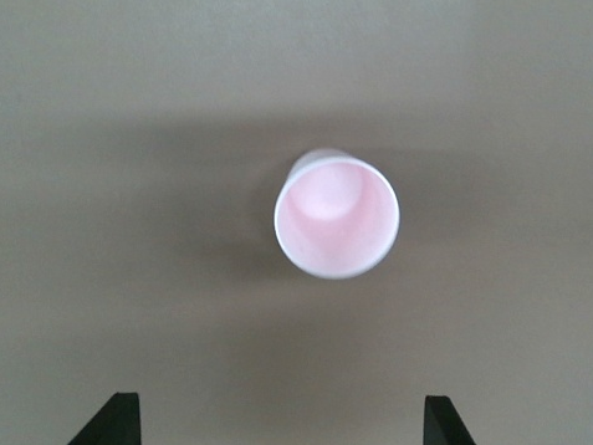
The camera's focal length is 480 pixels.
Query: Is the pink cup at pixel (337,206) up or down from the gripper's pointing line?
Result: up
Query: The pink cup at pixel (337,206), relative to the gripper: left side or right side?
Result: right
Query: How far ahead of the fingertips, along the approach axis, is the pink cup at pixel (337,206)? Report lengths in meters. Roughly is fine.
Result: about 0.21 m
